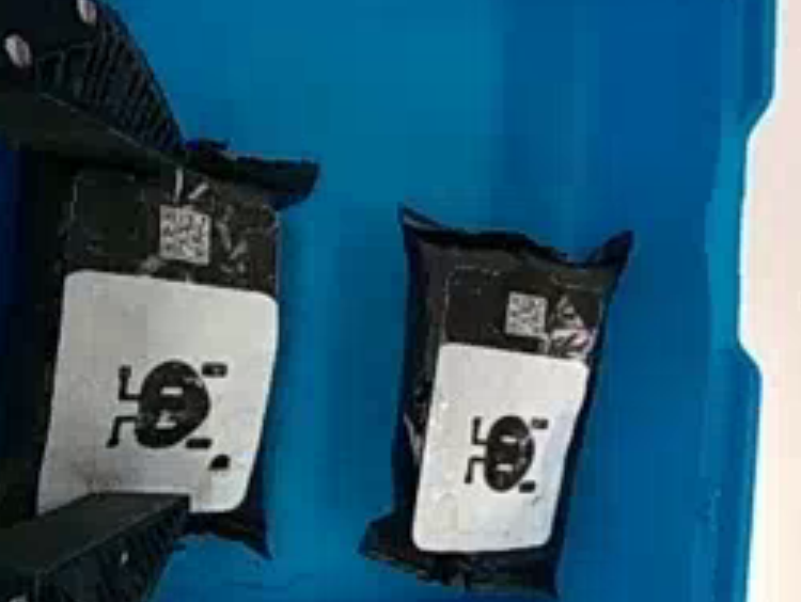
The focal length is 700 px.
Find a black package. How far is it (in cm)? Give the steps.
Location: (507, 305)
Edges: (473, 586), (515, 233)
Size in the image = sqrt((515 - 473)^2 + (586 - 233)^2) = 355 px
Real size: about 11.9 cm
Depth = focal length * real size / size in the image = 700 * 11.9 / 355 = 23.5 cm
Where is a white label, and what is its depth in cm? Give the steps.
Location: (507, 395)
Edges: (483, 550), (515, 354)
Size in the image = sqrt((515 - 483)^2 + (550 - 354)^2) = 199 px
Real size: about 6.5 cm
Depth = focal length * real size / size in the image = 700 * 6.5 / 199 = 22.9 cm
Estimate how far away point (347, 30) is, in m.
0.247
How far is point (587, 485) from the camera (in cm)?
25.7
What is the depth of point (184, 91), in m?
0.223
